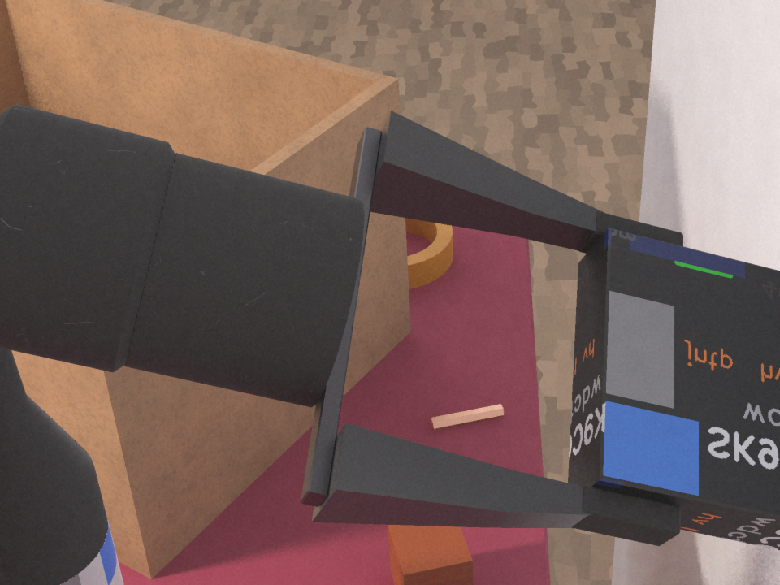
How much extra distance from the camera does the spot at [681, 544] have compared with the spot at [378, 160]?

57.0 centimeters.

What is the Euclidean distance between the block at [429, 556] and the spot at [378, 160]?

40.3 centimeters.

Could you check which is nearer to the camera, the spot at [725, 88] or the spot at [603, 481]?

The spot at [603, 481].

